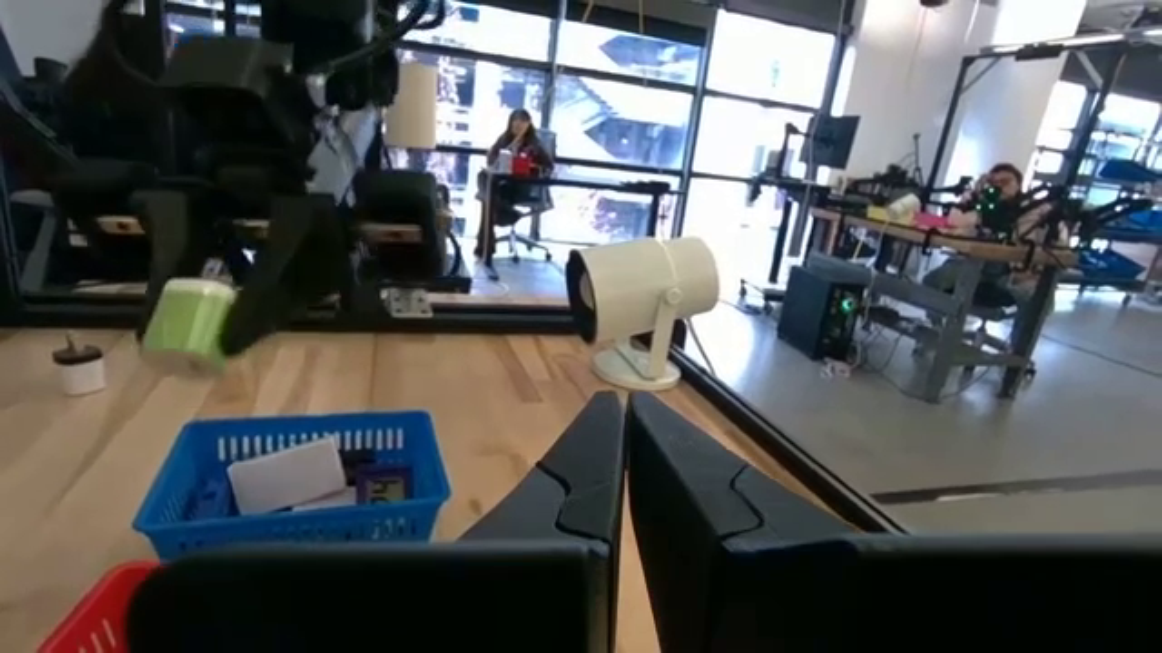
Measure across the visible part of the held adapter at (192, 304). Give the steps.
True size ≈ 3.3 cm
Opposite edges: (183, 352), (198, 277)
Apparent size = √((198 − 183)² + (352 − 277)²) = 76 px
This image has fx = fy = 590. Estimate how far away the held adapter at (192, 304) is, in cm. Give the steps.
Distance from the camera = focal length × true size / apparent size = 590 × 3.3 / 76 = 25.6 cm
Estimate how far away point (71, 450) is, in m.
0.423
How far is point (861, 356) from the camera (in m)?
3.355
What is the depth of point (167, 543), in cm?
28.4
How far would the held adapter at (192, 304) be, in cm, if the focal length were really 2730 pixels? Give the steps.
Distance from the camera = focal length × true size / apparent size = 2730 × 3.3 / 76 = 118.5 cm
